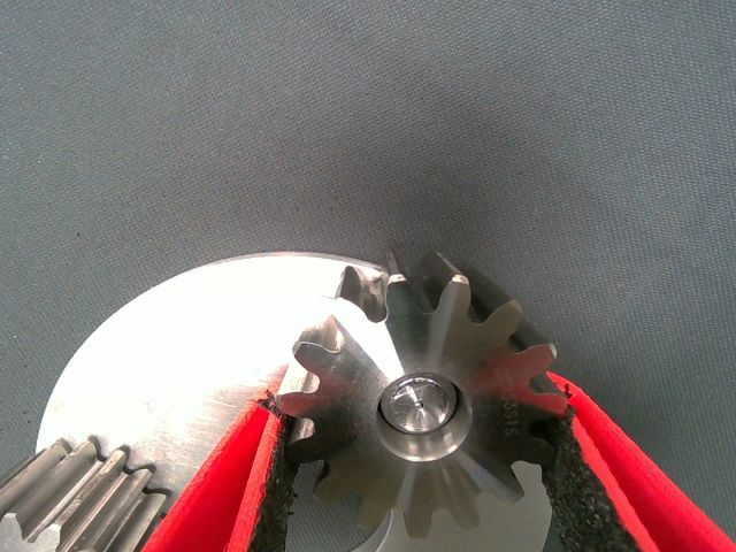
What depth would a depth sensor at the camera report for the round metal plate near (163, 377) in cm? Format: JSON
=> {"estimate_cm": 10.6}
